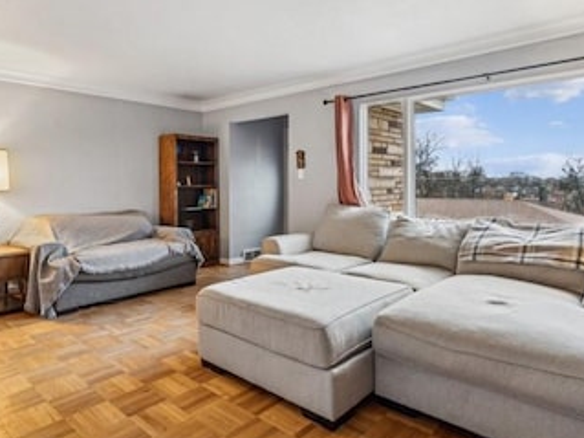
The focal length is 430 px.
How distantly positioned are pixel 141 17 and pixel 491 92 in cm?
288

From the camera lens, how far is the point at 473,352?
1.92 m

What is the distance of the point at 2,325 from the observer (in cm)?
328

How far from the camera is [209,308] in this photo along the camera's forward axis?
8.33ft

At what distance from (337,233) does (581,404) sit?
2.40 m

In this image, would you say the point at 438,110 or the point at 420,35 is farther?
the point at 438,110

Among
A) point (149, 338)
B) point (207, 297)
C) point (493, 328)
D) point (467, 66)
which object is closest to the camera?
point (493, 328)

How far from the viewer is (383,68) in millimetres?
4063

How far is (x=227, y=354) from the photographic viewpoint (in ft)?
8.16

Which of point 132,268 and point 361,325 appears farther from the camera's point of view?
point 132,268

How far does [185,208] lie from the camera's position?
18.7ft

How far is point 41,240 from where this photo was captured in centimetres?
376

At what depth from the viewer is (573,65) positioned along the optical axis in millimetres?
3202

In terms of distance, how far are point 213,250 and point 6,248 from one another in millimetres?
2598

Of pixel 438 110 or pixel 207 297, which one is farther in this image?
pixel 438 110

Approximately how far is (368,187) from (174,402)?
2901 mm

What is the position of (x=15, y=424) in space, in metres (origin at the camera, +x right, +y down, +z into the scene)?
(-1.30, 0.95, 1.99)

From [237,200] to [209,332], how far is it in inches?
133

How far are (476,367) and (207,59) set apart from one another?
3.19 meters

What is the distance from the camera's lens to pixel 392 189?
14.5ft

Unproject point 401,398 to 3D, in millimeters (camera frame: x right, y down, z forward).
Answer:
(510, 848, 2225)

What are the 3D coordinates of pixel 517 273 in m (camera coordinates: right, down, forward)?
(1.37, 0.32, 2.84)

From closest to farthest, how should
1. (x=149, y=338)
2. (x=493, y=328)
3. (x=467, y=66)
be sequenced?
(x=493, y=328), (x=149, y=338), (x=467, y=66)
